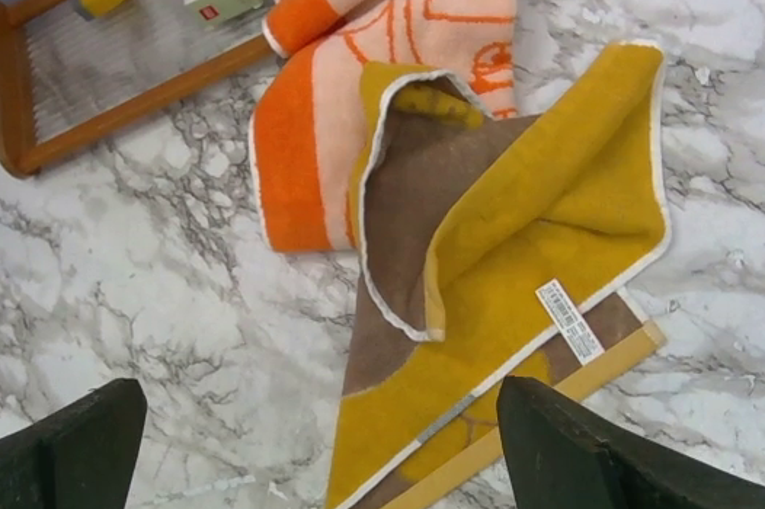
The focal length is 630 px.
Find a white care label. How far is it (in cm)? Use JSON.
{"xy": [575, 329], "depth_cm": 39.0}
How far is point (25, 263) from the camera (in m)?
0.578
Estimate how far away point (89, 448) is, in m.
0.116
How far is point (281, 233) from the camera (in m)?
0.447
